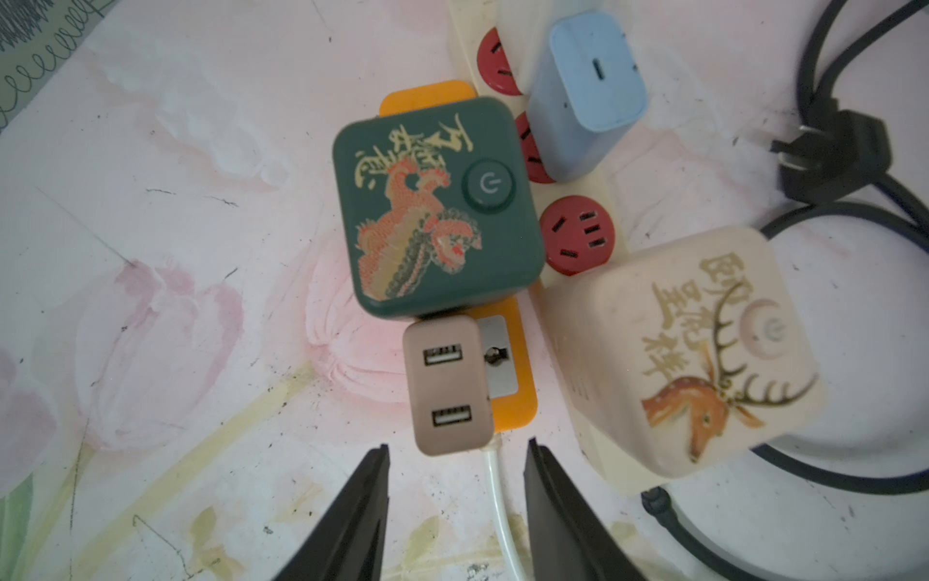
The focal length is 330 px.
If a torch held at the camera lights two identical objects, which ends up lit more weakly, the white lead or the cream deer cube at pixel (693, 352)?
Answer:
the white lead
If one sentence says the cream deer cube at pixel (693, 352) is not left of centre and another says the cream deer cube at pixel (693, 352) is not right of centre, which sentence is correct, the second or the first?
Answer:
the first
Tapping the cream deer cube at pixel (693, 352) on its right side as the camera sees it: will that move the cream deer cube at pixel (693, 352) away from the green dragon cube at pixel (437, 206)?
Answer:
no
